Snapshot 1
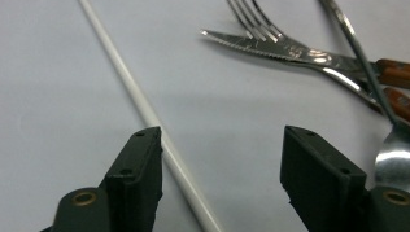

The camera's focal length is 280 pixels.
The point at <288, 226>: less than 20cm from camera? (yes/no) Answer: Yes
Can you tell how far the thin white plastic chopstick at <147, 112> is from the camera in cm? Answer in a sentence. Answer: Its depth is about 14.3cm.
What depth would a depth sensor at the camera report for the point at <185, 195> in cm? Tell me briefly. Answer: About 12.2cm from the camera.
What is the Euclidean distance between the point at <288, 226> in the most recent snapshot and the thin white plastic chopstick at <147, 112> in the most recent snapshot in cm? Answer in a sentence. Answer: I get 8.5cm.
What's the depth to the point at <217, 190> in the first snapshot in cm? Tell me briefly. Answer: About 12.4cm from the camera.
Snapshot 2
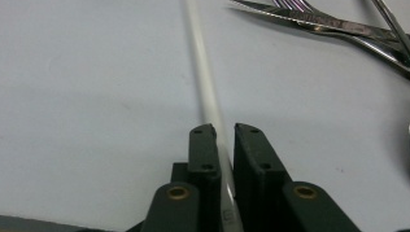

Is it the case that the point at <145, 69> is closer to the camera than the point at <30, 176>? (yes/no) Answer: No
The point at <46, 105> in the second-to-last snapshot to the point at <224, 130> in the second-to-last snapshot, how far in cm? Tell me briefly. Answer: About 9.0cm.
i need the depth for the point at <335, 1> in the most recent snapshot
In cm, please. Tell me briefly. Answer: Looks like 19.2cm.
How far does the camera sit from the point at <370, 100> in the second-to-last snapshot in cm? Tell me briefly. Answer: Looks like 15.7cm.
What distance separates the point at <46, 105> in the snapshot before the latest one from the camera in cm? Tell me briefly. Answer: 13.9cm or so.
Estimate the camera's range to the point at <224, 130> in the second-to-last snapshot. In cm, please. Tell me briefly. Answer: 14.2cm.
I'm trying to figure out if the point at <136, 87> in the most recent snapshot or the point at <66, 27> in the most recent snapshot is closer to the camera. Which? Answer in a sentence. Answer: The point at <136, 87> in the most recent snapshot is closer.
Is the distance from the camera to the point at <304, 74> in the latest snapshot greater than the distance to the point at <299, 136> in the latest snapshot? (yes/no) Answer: Yes
